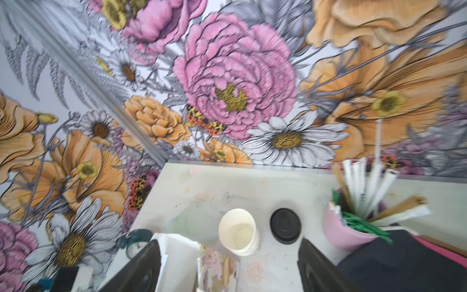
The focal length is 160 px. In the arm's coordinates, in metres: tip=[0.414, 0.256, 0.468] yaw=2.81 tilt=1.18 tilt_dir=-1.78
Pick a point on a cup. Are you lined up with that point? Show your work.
Cup: pixel (239, 235)
Going straight down, the gripper lands at: (279, 288)
Offset right in the image ≈ -0.075 m
Offset up in the image ≈ 0.094 m
Image right, in the arm's axes = (cos(yaw), sin(yaw)) = (cos(2.81), sin(2.81)) = (-0.946, 0.326)
Image up, in the arm's axes = (-sin(yaw), cos(yaw)) = (-0.326, -0.946)
Move = offset right × image right + offset up × image up = -0.075 × (-0.946, 0.326) + 0.094 × (-0.326, -0.946) = (0.040, -0.113) m
Target = tip + move = (0.414, 0.256) + (0.040, -0.113) = (0.454, 0.143) m
Length of the move = √(0.040² + (-0.113)²) = 0.120 m
Lined up (within 0.02 m)? 0.120 ≥ 0.02, so no
